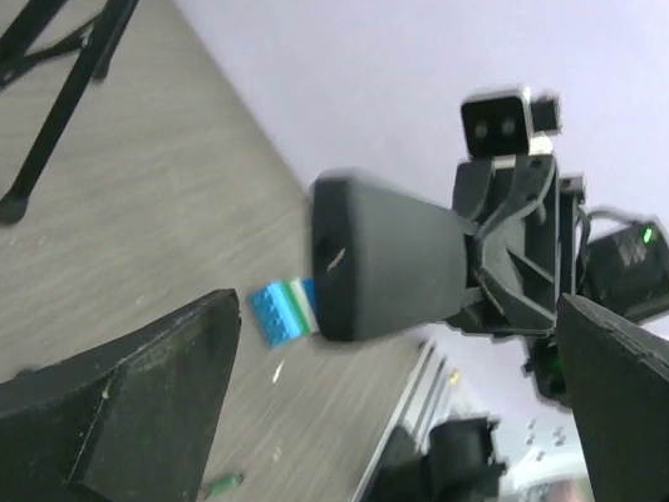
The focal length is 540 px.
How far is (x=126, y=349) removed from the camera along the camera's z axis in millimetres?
105

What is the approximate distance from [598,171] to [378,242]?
2.276ft

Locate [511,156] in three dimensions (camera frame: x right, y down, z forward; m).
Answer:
(0.114, -0.061, 0.335)

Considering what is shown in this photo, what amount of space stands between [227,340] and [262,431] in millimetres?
426

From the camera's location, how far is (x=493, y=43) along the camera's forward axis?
2.296ft

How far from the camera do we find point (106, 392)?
8.9 cm

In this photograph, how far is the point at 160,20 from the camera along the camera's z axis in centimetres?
77.4

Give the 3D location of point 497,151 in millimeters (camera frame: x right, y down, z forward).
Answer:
(105, -64, 338)

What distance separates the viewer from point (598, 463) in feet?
0.360

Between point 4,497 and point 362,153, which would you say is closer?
point 4,497

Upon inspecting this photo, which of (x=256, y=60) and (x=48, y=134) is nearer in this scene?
(x=48, y=134)

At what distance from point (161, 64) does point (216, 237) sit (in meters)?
0.256

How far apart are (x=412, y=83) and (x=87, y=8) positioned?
413mm

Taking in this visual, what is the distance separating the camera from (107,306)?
487 mm

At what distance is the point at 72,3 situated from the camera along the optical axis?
25.89 inches

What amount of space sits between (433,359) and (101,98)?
23.25 inches

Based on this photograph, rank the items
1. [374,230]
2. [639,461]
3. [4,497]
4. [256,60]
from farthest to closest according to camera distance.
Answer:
[256,60]
[374,230]
[639,461]
[4,497]

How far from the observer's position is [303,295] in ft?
2.113

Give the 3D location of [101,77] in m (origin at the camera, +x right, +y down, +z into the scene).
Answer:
(-0.249, -0.188, 0.614)

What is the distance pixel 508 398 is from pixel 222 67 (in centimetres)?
69.4

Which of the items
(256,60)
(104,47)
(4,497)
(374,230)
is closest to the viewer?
(4,497)

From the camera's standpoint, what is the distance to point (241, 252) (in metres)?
0.653
